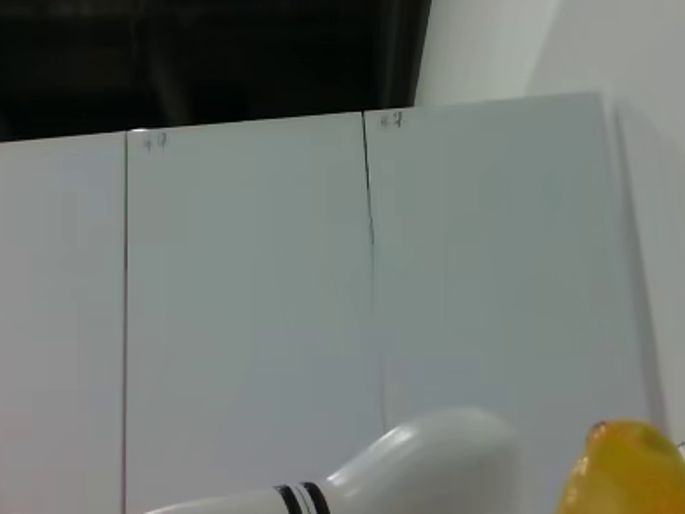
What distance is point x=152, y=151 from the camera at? It's roughly 147.2 centimetres from the lens.
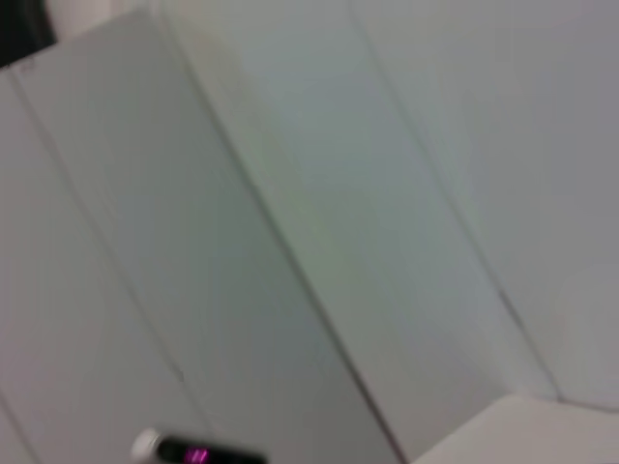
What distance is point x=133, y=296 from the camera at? It's roughly 131.0 centimetres from the lens.
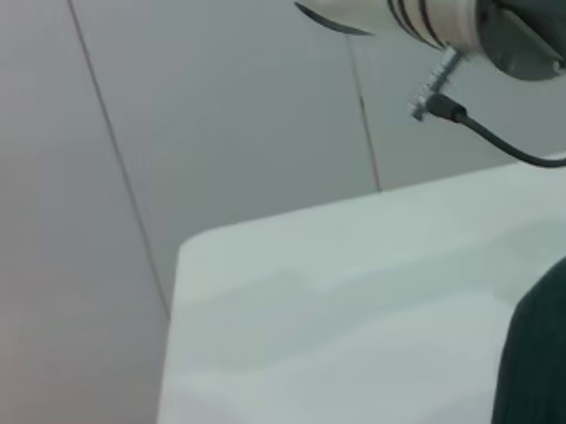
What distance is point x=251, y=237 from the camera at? It's roughly 79.4 centimetres from the lens.
